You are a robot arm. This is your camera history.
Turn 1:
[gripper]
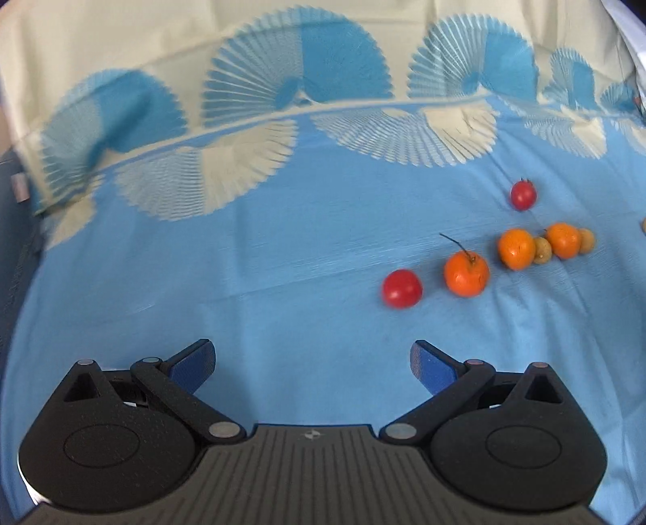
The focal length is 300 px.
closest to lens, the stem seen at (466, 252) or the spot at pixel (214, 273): the stem seen at (466, 252)
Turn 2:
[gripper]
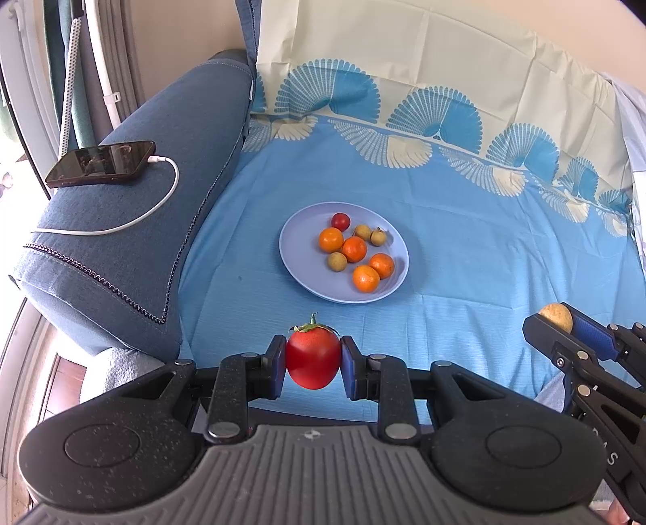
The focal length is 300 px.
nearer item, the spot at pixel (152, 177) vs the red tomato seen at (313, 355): the red tomato seen at (313, 355)
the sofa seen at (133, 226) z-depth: 27.7 cm
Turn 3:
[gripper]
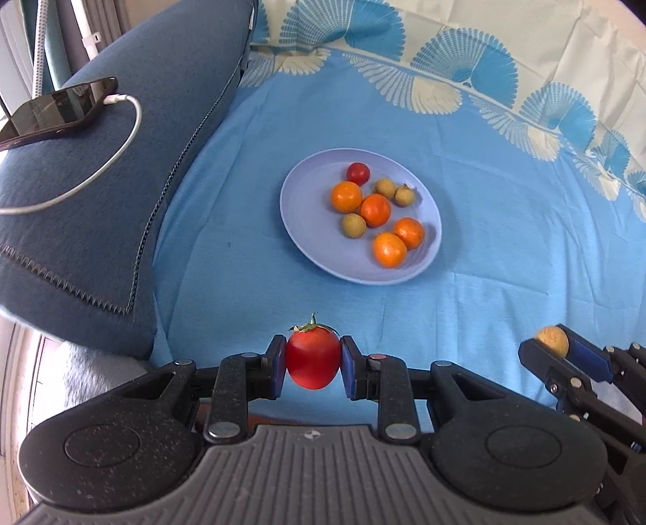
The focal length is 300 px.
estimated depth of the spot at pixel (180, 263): 30.3 cm
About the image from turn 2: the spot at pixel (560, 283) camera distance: 46.7 cm
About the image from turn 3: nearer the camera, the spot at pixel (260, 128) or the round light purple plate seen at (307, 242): the round light purple plate seen at (307, 242)
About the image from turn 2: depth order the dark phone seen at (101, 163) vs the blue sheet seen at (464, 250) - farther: the blue sheet
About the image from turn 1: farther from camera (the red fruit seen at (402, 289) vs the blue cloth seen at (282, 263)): the blue cloth
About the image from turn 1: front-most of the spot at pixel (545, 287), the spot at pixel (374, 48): the spot at pixel (545, 287)
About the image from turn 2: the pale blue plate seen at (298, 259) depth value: 43.0 cm
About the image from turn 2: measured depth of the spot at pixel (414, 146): 66.0 cm
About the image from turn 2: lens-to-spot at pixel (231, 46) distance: 69.3 cm
